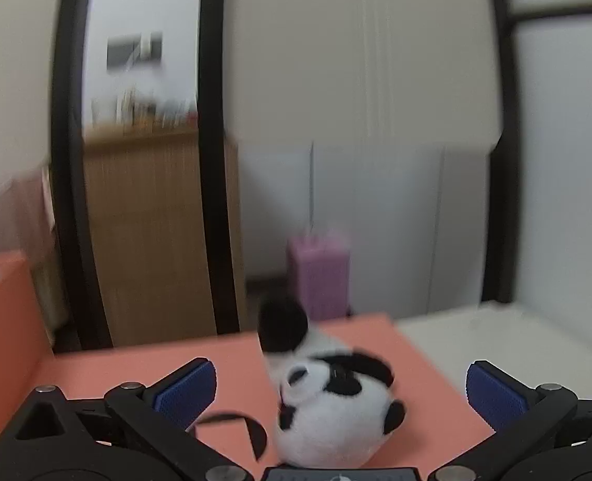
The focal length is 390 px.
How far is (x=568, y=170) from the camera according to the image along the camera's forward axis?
0.327m

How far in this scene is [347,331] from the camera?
0.313 meters

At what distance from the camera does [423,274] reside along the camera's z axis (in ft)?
2.166

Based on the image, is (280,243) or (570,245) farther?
(280,243)

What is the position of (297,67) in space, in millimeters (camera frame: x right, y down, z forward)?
(-2, -152, 320)

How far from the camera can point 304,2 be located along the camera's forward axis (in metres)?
0.310

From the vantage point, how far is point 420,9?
0.335 metres

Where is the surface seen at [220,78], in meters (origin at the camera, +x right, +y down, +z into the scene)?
(-0.066, -0.136, 0.306)

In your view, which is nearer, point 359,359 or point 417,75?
point 359,359

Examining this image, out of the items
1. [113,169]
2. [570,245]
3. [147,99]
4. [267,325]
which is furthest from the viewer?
[147,99]

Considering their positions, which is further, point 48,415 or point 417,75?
point 417,75

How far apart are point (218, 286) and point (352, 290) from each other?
0.731 metres

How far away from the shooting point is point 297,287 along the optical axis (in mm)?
1050

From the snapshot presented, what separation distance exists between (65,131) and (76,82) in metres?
0.047

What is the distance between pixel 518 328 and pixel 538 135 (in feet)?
0.713

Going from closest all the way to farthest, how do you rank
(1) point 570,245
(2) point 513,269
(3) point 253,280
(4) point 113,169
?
1. (1) point 570,245
2. (2) point 513,269
3. (4) point 113,169
4. (3) point 253,280

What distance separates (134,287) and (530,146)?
774mm

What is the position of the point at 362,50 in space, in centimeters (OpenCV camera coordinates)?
(5.7, -17.8, 33.0)

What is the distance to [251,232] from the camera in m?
1.283

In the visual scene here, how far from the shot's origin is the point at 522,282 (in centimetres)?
40.7

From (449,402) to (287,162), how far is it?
1107mm

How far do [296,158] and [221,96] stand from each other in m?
0.965

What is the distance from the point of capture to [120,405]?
8.3 cm
